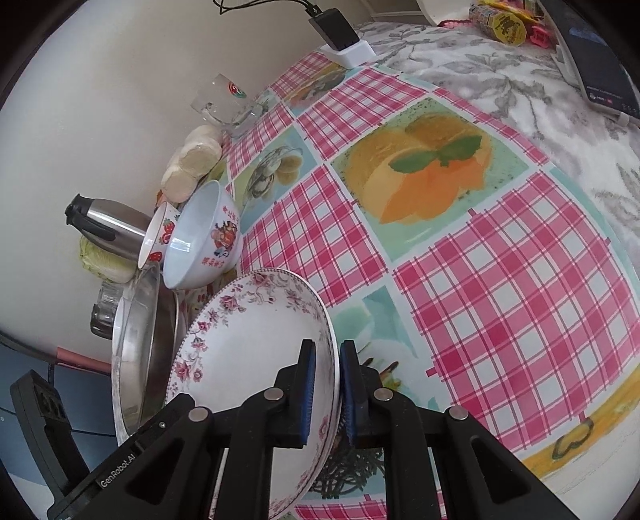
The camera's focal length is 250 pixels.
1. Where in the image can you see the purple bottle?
no purple bottle in view
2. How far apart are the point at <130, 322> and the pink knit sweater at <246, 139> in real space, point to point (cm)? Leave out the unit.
not in the image
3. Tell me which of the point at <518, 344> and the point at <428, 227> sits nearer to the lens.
point at <518, 344>
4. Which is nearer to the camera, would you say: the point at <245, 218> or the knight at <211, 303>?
not in view
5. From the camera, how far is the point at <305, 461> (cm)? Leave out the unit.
10.5
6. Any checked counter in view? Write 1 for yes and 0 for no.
1
